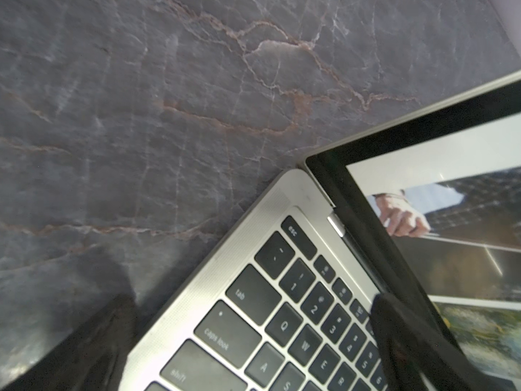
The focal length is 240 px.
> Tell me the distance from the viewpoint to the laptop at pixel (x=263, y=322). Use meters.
Its depth is about 0.112m.
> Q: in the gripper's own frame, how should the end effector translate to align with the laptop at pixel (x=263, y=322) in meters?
Approximately 0.007m right and 0.020m down.
